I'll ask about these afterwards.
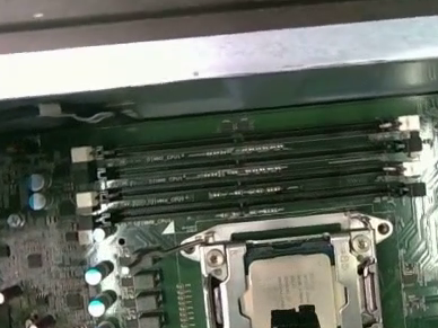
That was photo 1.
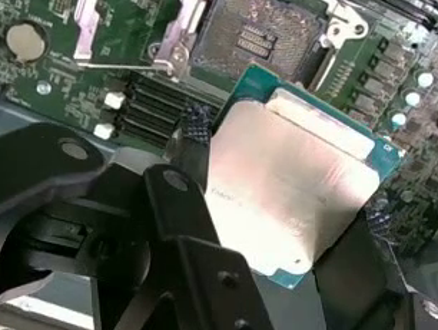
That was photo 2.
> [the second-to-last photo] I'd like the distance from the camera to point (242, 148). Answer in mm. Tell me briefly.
About 214 mm.
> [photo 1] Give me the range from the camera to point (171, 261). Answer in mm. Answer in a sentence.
It's roughly 220 mm from the lens.
